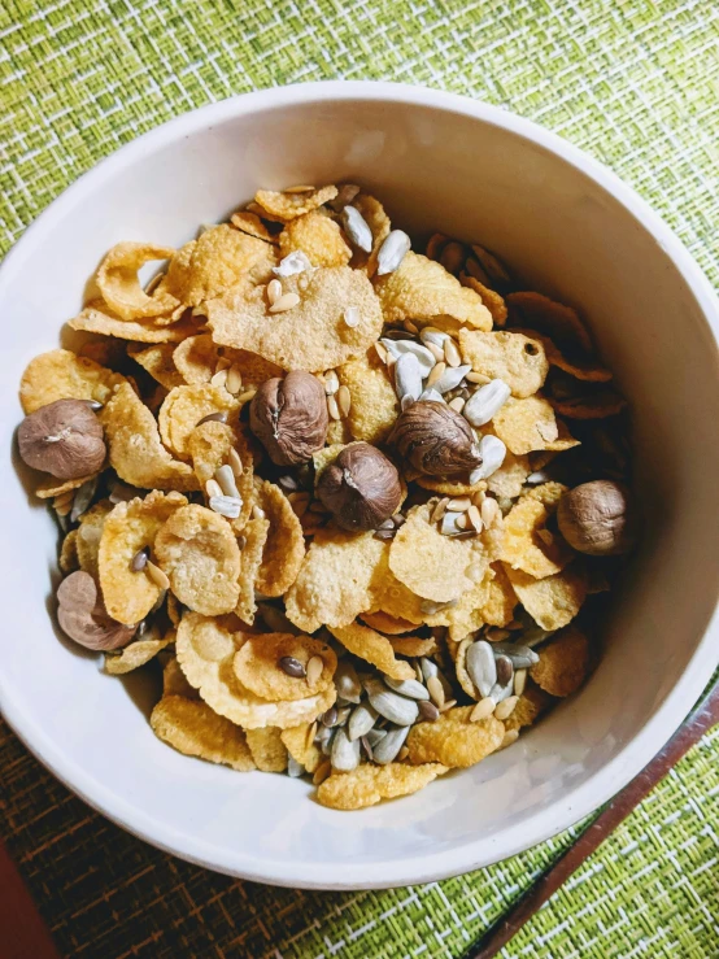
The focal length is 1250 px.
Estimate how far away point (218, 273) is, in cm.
21.2
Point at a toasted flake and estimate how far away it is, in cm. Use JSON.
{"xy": [125, 548], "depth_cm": 20.9}
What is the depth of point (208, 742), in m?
0.214
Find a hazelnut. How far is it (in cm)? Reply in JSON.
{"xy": [290, 417], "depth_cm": 20.1}
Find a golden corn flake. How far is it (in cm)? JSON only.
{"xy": [301, 319], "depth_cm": 21.0}
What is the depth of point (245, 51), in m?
0.241
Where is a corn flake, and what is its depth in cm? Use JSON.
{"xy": [375, 784], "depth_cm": 20.9}
